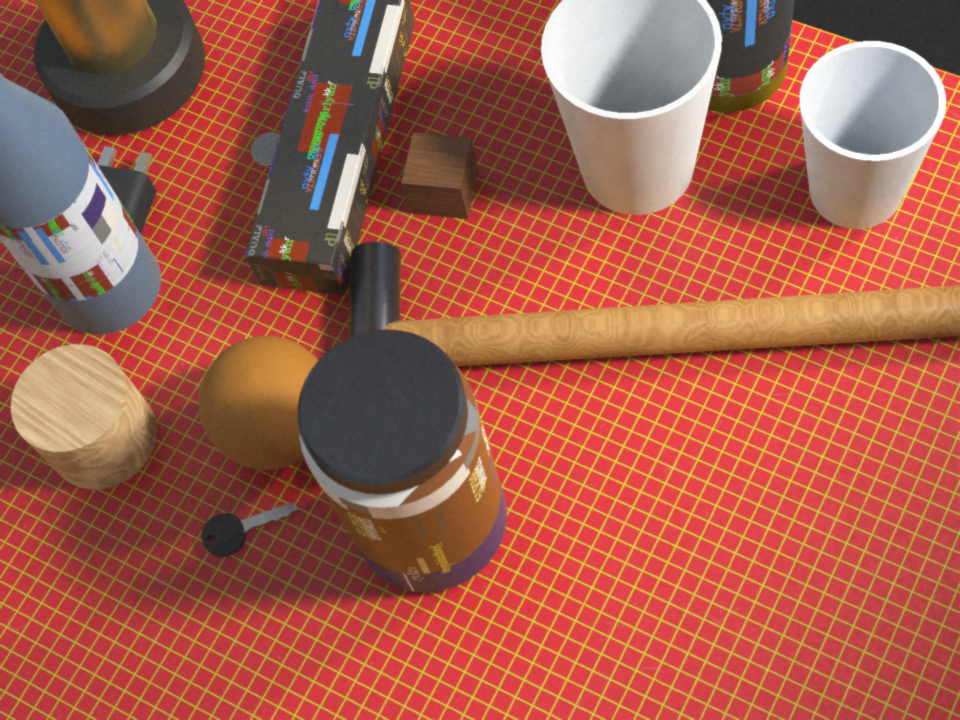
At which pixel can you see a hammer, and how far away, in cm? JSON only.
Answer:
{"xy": [649, 320], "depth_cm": 78.8}

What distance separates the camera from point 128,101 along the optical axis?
0.88 m

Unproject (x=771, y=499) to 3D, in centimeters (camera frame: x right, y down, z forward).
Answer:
(14.2, 6.8, 76.8)

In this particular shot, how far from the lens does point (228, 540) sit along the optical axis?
0.79 meters

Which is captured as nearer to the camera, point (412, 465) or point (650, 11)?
point (412, 465)

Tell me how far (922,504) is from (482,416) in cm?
22.0

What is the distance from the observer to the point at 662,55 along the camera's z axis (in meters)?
0.81

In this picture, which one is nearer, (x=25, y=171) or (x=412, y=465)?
(x=412, y=465)

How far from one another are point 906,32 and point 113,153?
2.637 ft

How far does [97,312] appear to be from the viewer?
0.83 meters

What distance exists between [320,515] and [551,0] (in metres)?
0.33

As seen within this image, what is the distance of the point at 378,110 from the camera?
2.831ft

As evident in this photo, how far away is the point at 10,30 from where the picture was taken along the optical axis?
0.95 m

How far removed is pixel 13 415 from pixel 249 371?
0.406 ft

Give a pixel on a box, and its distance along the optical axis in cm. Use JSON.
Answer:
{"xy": [330, 145], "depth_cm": 84.4}

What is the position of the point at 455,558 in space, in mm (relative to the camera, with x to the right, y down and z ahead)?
(-11, 92, 730)

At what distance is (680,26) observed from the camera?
789mm

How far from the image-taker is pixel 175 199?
34.80 inches
